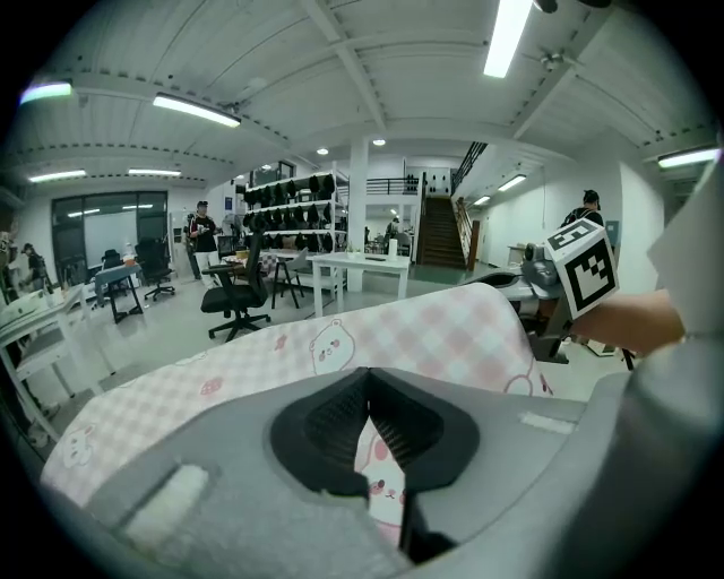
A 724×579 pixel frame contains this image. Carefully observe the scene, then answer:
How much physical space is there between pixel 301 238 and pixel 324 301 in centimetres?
102.9

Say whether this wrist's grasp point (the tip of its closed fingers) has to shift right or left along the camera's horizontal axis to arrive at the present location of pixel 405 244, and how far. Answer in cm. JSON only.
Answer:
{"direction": "right", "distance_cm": 99.2}

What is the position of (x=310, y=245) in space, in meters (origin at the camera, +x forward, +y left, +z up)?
(2.469, 0.814, 0.558)

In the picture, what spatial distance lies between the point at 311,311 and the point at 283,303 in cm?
49.5

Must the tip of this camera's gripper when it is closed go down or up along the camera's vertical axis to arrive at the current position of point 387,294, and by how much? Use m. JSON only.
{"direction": "down", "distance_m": 0.144}

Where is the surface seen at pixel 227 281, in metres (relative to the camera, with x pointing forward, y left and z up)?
(1.089, 1.035, 0.014)

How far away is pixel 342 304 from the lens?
2.03 metres

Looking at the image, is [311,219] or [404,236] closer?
[311,219]

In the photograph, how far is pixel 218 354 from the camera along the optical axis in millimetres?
270

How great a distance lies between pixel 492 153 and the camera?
2247 millimetres

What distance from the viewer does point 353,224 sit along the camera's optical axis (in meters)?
2.67

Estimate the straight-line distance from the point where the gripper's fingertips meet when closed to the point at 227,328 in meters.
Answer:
1.87

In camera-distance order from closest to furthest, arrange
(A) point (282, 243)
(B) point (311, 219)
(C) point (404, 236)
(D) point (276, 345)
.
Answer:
(D) point (276, 345)
(B) point (311, 219)
(A) point (282, 243)
(C) point (404, 236)

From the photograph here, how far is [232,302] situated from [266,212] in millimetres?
2088

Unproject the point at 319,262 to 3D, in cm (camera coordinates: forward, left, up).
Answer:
(137.0, 37.1, 16.5)

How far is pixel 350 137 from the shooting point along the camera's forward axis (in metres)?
2.32

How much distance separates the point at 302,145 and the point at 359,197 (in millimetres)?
1636

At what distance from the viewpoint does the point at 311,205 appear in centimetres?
225.4

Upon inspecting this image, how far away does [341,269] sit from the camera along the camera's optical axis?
1929 millimetres

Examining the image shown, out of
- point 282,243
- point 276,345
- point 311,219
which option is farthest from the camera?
point 282,243

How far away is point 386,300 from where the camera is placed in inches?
102.25

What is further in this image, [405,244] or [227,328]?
[405,244]

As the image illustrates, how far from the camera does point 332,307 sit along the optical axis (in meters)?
2.26

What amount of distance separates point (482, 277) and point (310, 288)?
9.666 feet

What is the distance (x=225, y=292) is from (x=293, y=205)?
1.79m

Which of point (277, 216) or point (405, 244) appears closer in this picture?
point (277, 216)

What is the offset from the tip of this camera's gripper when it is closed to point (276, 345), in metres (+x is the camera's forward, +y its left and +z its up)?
(0.206, 0.189, -0.076)
